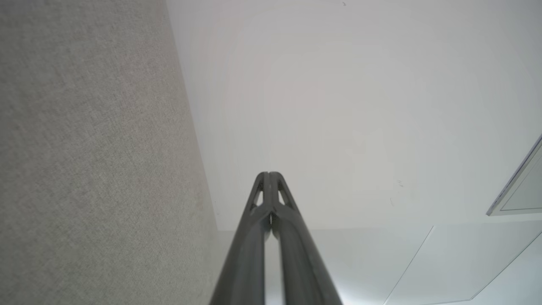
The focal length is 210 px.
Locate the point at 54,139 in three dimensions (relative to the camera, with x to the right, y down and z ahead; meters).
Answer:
(-0.147, -0.005, 0.137)

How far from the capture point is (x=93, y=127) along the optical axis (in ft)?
0.553

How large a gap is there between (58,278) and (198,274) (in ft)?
0.943

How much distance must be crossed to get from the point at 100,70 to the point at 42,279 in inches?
6.33

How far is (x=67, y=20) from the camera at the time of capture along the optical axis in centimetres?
14.5

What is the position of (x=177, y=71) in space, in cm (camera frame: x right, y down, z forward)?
(-14.9, -12.0, 33.6)

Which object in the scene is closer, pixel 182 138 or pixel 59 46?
pixel 59 46

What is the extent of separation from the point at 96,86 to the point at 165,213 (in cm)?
17.2

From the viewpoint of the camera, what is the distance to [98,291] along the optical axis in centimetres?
16.9

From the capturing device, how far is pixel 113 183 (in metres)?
0.188

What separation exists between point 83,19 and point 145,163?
14.2 centimetres

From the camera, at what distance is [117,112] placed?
19.5cm

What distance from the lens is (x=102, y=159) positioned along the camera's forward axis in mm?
176

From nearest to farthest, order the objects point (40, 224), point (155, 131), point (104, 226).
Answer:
1. point (40, 224)
2. point (104, 226)
3. point (155, 131)

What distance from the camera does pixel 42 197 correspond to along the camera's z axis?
129 mm

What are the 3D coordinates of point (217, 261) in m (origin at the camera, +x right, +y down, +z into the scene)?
(-0.134, 0.294, 0.533)

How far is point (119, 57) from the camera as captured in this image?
200 mm

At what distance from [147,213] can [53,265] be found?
101 millimetres

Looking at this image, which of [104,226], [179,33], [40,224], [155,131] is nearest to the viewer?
[40,224]

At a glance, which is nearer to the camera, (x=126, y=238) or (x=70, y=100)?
(x=70, y=100)

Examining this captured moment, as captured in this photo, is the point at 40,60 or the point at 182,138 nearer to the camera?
the point at 40,60

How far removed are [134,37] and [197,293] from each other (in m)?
0.423

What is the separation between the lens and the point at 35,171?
125 millimetres
